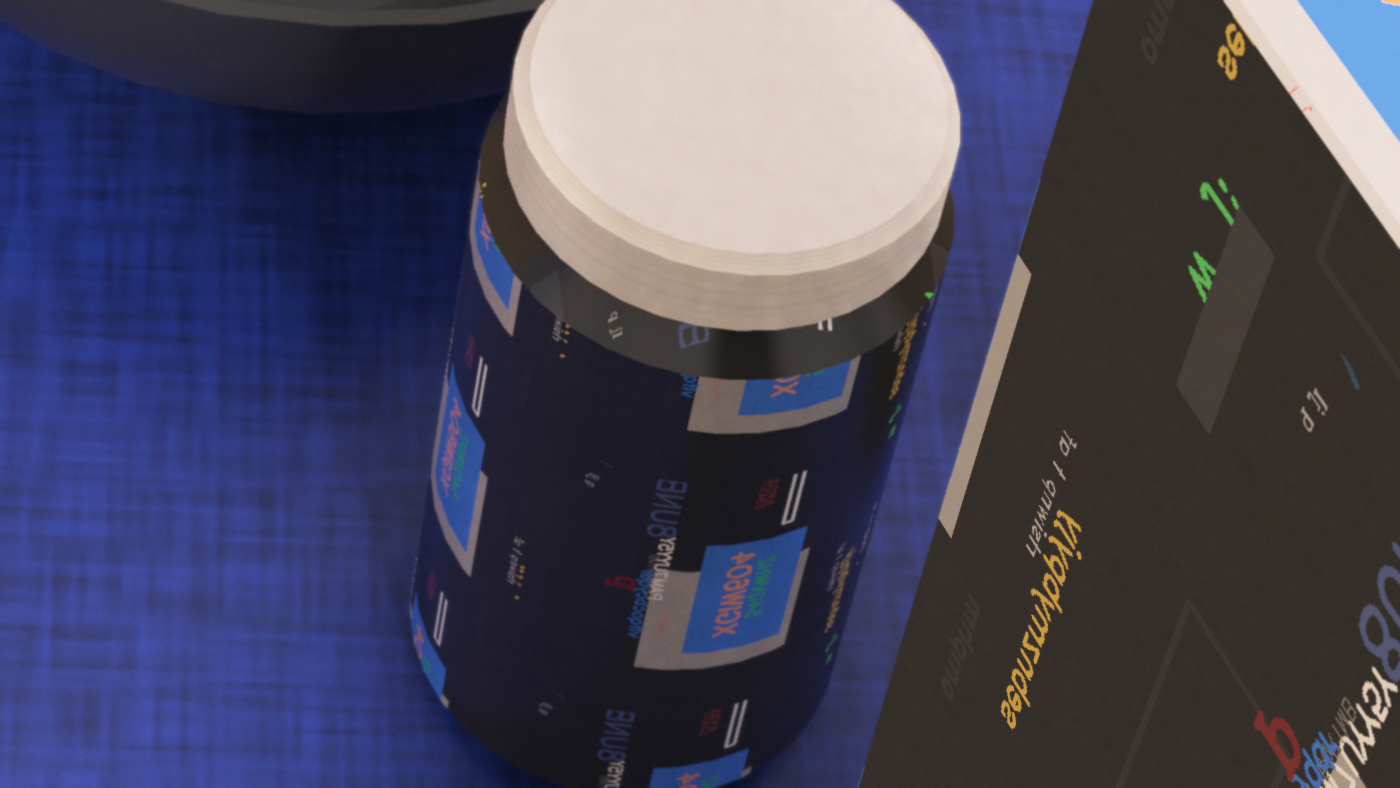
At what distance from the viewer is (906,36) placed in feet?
2.049

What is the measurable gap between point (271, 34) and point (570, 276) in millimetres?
103

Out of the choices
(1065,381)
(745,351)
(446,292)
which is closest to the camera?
(1065,381)

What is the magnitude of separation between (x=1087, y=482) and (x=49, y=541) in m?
0.296

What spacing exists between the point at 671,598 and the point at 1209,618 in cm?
22.5

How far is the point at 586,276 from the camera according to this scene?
0.608 metres

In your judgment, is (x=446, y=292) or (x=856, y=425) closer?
(x=856, y=425)

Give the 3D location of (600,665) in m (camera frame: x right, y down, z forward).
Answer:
(-0.014, 0.038, 0.661)

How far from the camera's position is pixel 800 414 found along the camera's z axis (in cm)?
61.9

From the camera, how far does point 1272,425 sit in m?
0.407

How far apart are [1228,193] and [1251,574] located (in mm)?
36

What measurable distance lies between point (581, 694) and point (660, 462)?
0.055 m

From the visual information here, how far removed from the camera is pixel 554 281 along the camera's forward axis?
61.3 centimetres

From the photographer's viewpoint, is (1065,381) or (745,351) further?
(745,351)

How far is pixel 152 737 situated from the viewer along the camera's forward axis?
687mm

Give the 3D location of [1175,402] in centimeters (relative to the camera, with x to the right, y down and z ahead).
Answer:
(4.2, 0.1, 42.2)

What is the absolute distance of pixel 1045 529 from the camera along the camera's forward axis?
1.485 ft

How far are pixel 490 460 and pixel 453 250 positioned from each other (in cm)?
11.3

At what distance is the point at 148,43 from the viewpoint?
0.704m

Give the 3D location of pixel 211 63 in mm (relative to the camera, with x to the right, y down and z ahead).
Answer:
(-72, -49, 705)

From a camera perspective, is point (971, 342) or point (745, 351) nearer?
point (745, 351)

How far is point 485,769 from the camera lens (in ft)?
2.270

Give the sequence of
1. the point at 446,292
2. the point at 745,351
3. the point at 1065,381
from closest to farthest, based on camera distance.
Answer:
the point at 1065,381
the point at 745,351
the point at 446,292
